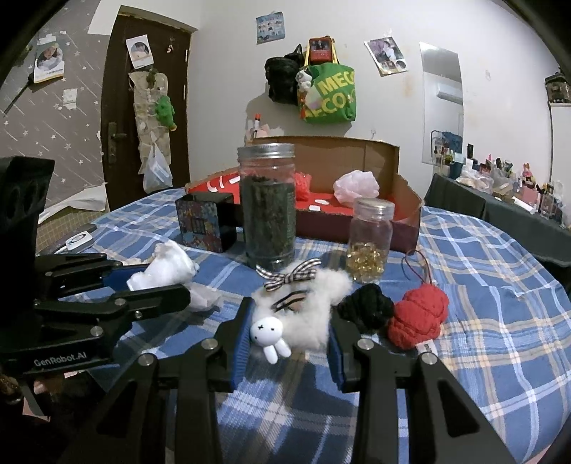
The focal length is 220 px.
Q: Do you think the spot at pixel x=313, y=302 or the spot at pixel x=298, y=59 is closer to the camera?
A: The spot at pixel x=313, y=302
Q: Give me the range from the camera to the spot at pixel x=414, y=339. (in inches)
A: 4.7 inches
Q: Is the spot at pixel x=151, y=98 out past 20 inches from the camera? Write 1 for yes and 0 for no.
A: 1
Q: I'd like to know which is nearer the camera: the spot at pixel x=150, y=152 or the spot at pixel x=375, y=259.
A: The spot at pixel x=375, y=259
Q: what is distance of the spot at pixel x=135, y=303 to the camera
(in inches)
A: 4.0 inches
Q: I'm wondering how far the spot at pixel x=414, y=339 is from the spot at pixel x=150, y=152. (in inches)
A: 61.1 inches
